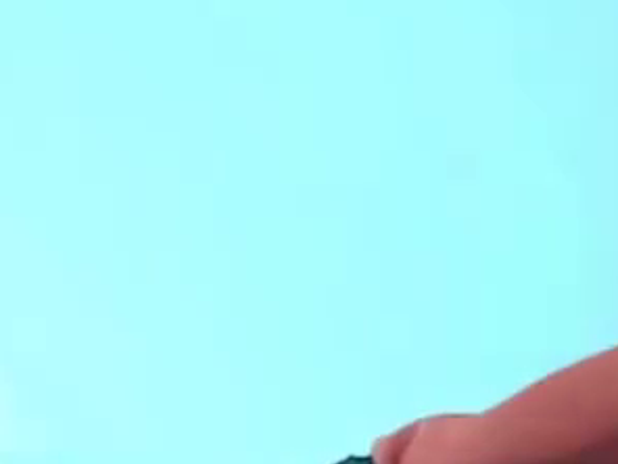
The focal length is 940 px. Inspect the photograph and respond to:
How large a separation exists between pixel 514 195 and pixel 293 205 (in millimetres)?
127

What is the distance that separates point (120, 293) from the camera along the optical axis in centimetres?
57.7

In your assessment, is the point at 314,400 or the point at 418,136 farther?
the point at 314,400

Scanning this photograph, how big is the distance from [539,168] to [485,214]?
0.040 m

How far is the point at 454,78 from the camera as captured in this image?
0.521 meters

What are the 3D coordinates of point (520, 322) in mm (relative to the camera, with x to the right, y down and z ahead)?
(125, 53, 549)

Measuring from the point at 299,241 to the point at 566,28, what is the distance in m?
0.191

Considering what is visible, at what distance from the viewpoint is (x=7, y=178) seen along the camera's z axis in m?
0.565

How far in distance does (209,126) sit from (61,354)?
17.0cm

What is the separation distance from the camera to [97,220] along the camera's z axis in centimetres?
56.6

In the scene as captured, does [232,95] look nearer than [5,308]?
Yes

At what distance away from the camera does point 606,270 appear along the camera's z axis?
53.3 cm

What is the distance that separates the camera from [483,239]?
0.539 metres

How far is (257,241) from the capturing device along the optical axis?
0.559 metres

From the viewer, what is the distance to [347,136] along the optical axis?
0.537 m

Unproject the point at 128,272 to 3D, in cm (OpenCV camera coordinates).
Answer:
(-10.4, 2.5, 57.3)

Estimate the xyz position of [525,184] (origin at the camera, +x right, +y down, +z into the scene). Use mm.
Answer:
(122, -27, 528)

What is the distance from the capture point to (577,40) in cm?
50.8

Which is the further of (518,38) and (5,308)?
(5,308)

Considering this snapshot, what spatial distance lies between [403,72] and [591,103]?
105mm

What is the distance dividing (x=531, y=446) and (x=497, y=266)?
42.6cm
